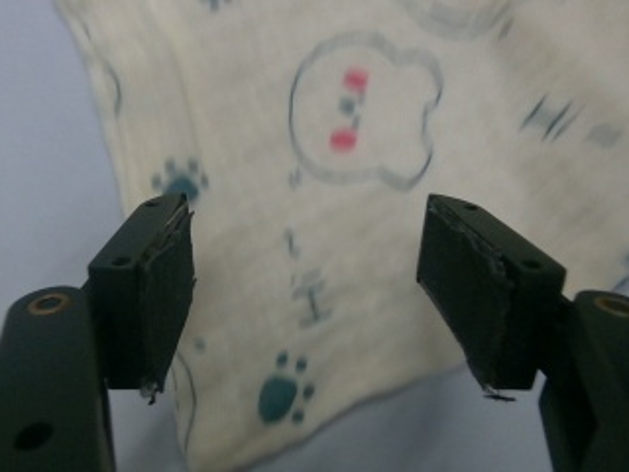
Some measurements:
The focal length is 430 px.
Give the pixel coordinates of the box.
can't see any box
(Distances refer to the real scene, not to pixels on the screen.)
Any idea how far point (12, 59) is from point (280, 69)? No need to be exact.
96 mm
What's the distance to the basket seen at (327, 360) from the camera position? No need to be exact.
not visible
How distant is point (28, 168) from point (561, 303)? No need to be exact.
148 mm
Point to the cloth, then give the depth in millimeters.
(372, 197), 131 mm
